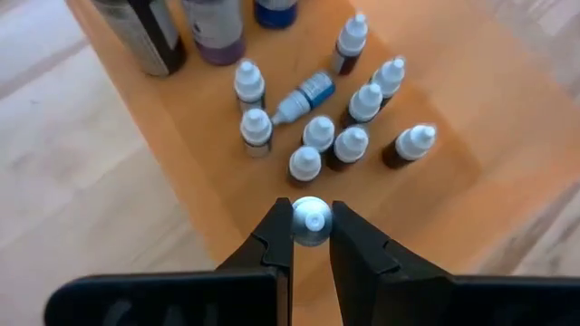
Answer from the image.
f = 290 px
Prompt: If you trim the photo inward from its right edge, which gets cut off first, the bottle at column 408, row 148 or the white cap at column 317, row 136?
Response: The bottle.

Prompt: Which way would a fan aimed from the bottle at column 408, row 148 at the white cap at column 317, row 136 push the air, left or right as seen by the camera?
Response: Left.

